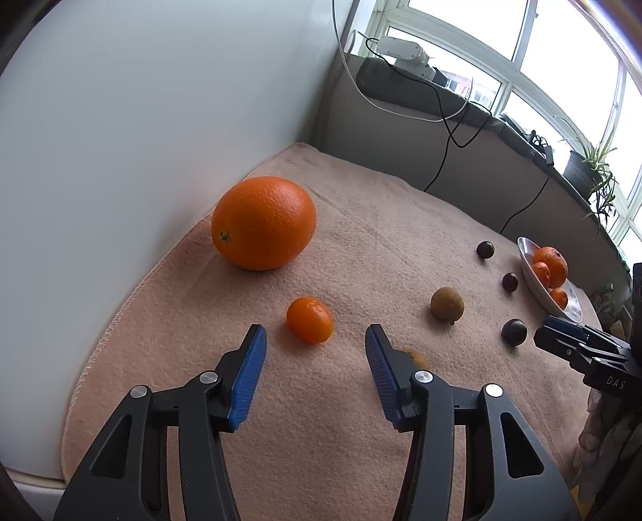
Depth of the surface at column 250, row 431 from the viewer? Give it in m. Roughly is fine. 0.09 metres
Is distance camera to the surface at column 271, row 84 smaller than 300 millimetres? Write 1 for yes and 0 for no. 1
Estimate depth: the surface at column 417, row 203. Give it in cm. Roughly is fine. 32 centimetres
